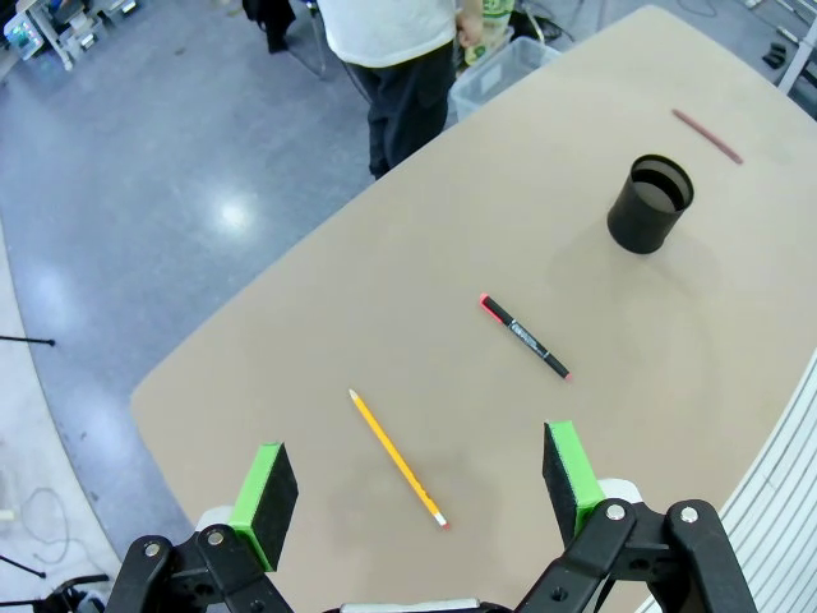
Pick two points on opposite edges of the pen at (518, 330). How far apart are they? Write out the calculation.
True span ~ 14.0 cm
Edges: (480, 296), (571, 379)
Span in the image = sqrt((571 - 480)**2 + (379 - 296)**2) = 123 px
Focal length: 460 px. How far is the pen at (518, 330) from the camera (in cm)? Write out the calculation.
Depth = focal length * true span / span in the image = 460 * 14.0 / 123 = 52.4 cm
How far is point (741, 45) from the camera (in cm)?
190.9
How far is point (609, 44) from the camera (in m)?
0.676
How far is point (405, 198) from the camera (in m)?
0.593
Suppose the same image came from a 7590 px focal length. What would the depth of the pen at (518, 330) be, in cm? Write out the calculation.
Depth = focal length * true span / span in the image = 7590 * 14.0 / 123 = 863.9 cm
